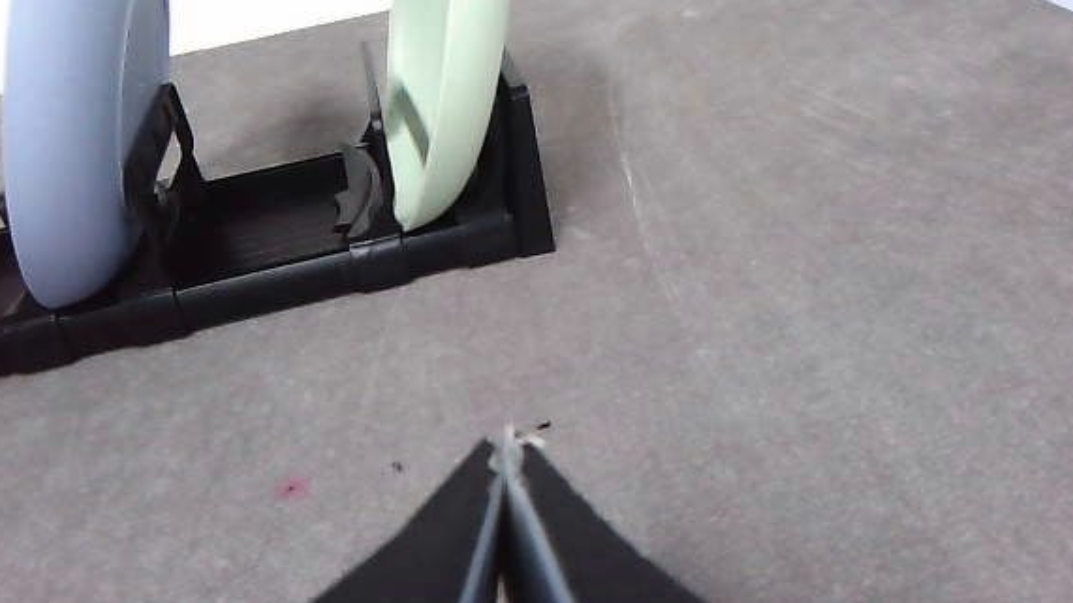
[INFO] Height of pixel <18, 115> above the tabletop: 0.120 meters.
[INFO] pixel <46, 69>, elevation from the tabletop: 0.131 meters.
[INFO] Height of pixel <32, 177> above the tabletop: 0.099 meters.
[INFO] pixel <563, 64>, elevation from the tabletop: 0.000 meters.
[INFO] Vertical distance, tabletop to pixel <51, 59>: 0.133 meters.
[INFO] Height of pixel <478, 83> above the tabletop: 0.097 meters.
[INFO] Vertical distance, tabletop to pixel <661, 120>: 0.000 meters.
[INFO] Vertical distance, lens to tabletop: 0.212 meters.
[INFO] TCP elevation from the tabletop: 0.113 meters.
